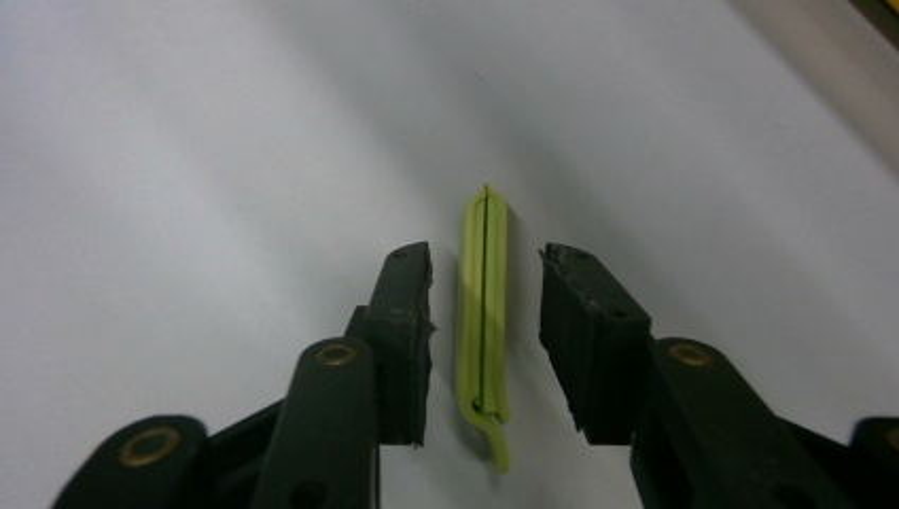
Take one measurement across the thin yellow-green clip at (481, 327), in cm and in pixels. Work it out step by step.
True size ≈ 5.6 cm
Opposite edges: (479, 196), (483, 431)
Size in pixels = √((483 - 479)² + (431 - 196)²) = 235 px
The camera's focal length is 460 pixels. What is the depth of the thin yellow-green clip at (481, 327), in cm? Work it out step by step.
Depth = focal length · true size / size in pixels = 460 · 5.6 / 235 = 11.0 cm
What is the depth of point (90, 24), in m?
0.13
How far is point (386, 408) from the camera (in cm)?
7.2
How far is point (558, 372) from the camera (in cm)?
8.9
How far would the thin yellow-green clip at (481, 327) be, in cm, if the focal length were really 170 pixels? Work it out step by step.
Depth = focal length · true size / size in pixels = 170 · 5.6 / 235 = 4.1 cm
